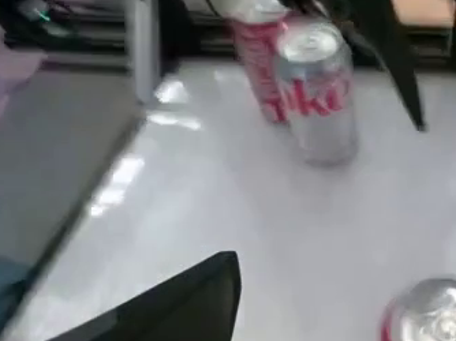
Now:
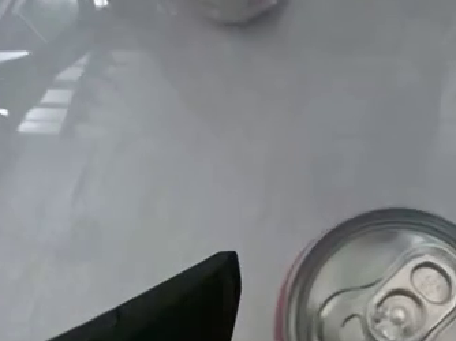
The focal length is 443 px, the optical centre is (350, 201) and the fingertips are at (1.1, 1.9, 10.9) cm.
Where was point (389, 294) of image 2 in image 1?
[442, 318]
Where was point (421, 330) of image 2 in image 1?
out of view
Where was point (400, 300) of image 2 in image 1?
[447, 321]
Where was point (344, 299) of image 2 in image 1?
[421, 319]
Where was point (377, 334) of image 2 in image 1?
[437, 336]
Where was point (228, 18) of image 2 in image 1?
[318, 161]
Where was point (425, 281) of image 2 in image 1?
out of view
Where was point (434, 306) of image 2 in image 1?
out of view
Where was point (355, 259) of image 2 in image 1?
[425, 300]
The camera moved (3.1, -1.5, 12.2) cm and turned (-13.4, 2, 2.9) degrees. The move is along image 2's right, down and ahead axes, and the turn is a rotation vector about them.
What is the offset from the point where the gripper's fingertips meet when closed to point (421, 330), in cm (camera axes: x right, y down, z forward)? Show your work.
In image 1: out of view, so can't triangulate
Depth by eye ≈ 10.2 cm
Right of the camera = (x - centre x) · depth / focal length = (421 - 350) · 10.2 / 443 = 1.6 cm
Down from the camera = (y - centre y) · depth / focal length = (330 - 201) · 10.2 / 443 = 3.0 cm
Offset = (right, down, depth) - fingertips = (1.6, 3.0, 10.2) - (1.1, 1.9, 10.9) = (0.5, 1.1, -0.7) cm
Between the fingers? yes
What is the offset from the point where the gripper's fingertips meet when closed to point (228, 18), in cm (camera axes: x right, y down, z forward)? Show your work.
In image 1: (318, 161)
Lens distortion: small
Without the rotation = (318, 161) rotated by (13.4, -2, -2.9) degrees = (296, 54)
Disparity in x = 296 - 228 = 68 px
Pixels from centre = 296 - 350 = -54 px
Depth = (focal length · move right - pixels from centre · move ahead) / disparity = (443 · 3.1 - (-54) · 12.2) / 68 = (1373.3 - (-658.8)) / 68 = 2032.1 / 68 = 29.9 cm
Right of the camera = (x - centre x) · depth / focal length = (228 - 350) · 29.9 / 443 = -8.2 cm
Down from the camera = (y - centre y) · depth / focal length = (18 - 201) · 29.9 / 443 = -12.4 cm
Offset = (right, down, depth) - fingertips = (-8.2, -12.4, 29.9) - (1.1, 1.9, 10.9) = (-9.3, -14.3, 19.0) cm
Between the fingers? no
